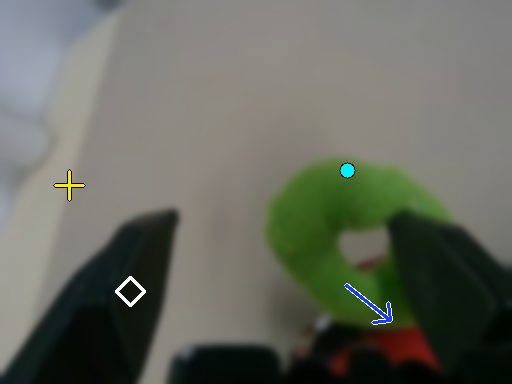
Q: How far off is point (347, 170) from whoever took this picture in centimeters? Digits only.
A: 10.0
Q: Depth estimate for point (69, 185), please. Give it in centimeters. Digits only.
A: 42.5
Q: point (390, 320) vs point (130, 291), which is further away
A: point (390, 320)
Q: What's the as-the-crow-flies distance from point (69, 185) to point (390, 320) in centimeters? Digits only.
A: 44.4
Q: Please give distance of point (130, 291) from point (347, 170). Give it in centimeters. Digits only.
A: 7.1
